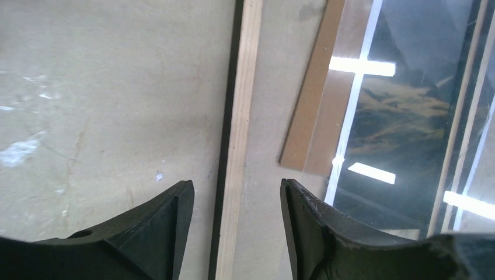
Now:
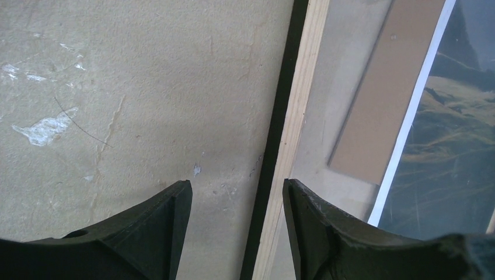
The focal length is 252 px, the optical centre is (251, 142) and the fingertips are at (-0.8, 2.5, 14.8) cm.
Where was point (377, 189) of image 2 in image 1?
[327, 180]
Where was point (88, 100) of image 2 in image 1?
[54, 124]
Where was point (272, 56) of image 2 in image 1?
[218, 73]
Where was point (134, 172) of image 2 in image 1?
[102, 183]
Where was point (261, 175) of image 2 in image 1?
[219, 176]
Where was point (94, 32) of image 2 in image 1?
[55, 65]
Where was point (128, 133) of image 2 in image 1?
[93, 149]
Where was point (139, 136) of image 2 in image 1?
[104, 151]
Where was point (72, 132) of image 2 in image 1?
[42, 152]
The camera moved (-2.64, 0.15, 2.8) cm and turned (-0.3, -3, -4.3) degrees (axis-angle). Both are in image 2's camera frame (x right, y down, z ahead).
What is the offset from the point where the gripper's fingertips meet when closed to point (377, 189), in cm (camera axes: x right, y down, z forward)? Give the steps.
Match in image 1: (327, 180)
Lens distortion: small
Corrected for the turn = (327, 180) rotated by (0.3, 3, 4.3) degrees = (338, 185)
Disparity in x = 338 - 377 = -39 px
Pixels from centre = 338 - 251 = 87 px
Depth = (focal length * move right - pixels from centre * move ahead) / disparity = (252 * (-2.64) - 87 * 2.8) / (-39) = (-665.28 - 243.6) / (-39) = -908.88 / (-39) = 23.3 cm
Right of the camera: about 11.8 cm
Down from the camera: about 4.4 cm
Offset = (right, down, depth) - fingertips = (11.8, 4.4, 23.3) - (-0.8, 2.5, 14.8) = (12.6, 1.9, 8.5) cm
Between the fingers? no
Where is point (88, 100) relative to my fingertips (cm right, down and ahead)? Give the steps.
Match in image 1: (54, 124)
Lens distortion: small
Corrected for the turn = (54, 124) rotated by (0.3, 3, 4.3) degrees = (76, 110)
Disparity in x = 76 - 88 = -12 px
Pixels from centre = 76 - 251 = -175 px
Depth = (focal length * move right - pixels from centre * move ahead) / disparity = (252 * (-2.64) - (-175) * 2.8) / (-12) = (-665.28 - (-490)) / (-12) = -175.28 / (-12) = 14.6 cm
Right of the camera: about -9.6 cm
Down from the camera: about -2.5 cm
Offset = (right, down, depth) - fingertips = (-9.6, -2.5, 14.6) - (-0.8, 2.5, 14.8) = (-8.8, -5.0, -0.2) cm
Between the fingers? no
